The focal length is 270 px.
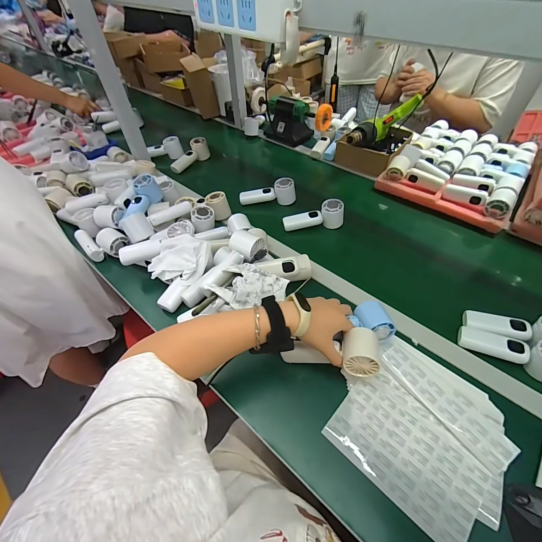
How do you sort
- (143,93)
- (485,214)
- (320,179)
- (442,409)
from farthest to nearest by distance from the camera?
(143,93), (320,179), (485,214), (442,409)

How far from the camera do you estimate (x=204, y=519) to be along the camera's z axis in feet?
0.609

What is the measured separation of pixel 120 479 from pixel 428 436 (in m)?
0.397

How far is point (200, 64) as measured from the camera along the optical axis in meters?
1.039

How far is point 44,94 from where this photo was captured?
3.329 feet

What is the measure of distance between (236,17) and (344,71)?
47.69 inches

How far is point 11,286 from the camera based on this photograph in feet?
1.860

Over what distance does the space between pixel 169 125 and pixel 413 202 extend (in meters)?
1.258

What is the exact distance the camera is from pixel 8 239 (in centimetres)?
53.8

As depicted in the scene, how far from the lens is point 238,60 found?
3.000 ft

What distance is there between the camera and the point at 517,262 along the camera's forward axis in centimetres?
66.2

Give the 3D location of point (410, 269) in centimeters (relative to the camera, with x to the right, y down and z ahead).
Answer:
(31.1, -0.4, 60.4)

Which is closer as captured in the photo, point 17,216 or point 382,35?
point 382,35

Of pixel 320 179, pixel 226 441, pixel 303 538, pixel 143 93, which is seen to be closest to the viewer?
pixel 303 538

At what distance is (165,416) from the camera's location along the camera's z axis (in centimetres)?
26.1

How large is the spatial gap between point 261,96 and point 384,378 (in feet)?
3.184

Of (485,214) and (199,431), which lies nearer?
(199,431)

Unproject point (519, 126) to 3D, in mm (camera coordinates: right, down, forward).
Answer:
(1565, -909, 1711)

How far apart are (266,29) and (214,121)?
2.930 ft

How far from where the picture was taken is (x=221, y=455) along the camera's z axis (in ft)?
1.714

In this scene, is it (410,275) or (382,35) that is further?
(410,275)

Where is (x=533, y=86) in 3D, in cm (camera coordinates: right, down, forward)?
(163.6, -114.4, 169.6)

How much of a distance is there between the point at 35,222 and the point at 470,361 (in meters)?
0.876
